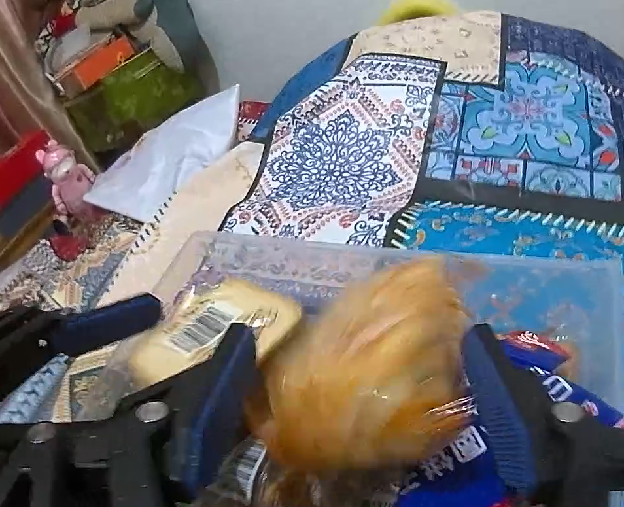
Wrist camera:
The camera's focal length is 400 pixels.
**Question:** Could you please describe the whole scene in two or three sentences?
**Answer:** A dark gripper with blue pads is holding a blurry, golden-brown wrapped item over a clear plastic container of packaged goods. Behind it is a colourful patchwork-patterned fabric, with a small pink figurine and assorted clutter to the left.

**Question:** Who's closer to the camera, the blue-and-red packet at pixel <448, 494> or the bin at pixel <566, 278>?
**Answer:** The blue-and-red packet.

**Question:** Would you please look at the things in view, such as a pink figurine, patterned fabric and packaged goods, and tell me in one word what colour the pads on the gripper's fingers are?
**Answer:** Blue

**Question:** need distance the spot at <267, 298> to the point at pixel <369, 376>
**Answer:** 8 centimetres.

**Question:** Of the bedspread at pixel <500, 127> and the point at pixel <369, 376>, which sits deeper in the scene?
**Answer:** The bedspread.

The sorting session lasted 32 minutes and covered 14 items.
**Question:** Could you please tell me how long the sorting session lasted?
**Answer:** 32 minutes

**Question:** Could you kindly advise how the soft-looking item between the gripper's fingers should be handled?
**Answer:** Gently, without squeezing it hard.

